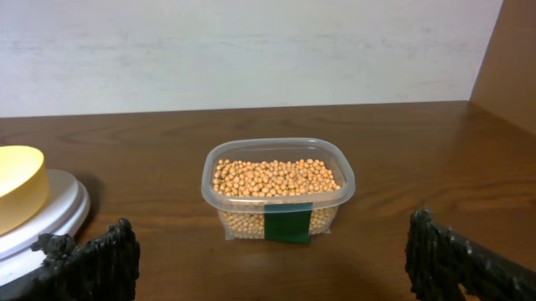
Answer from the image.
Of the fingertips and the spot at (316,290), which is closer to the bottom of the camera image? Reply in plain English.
The spot at (316,290) is nearer the bottom of the camera image than the fingertips.
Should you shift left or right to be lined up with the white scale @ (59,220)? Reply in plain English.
With the gripper as reference, the white scale @ (59,220) sits to the left.
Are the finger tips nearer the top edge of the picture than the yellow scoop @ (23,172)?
No.
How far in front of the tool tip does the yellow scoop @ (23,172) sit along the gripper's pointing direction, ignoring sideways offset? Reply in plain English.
The axial distance from the jaws to the yellow scoop @ (23,172) is 17.2 cm.
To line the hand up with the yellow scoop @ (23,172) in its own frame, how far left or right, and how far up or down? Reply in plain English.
The in-plane displacement from the gripper axis to the yellow scoop @ (23,172) amounts to 25.5 cm to the left and 6.8 cm down.
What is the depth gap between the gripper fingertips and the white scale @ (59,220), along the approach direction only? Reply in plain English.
To be level with the white scale @ (59,220), the gripper must still advance 15.2 cm.
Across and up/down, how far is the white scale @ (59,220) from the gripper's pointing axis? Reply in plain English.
The alignment correction needed for the white scale @ (59,220) in the gripper frame is 21.7 cm to the left and 11.4 cm down.
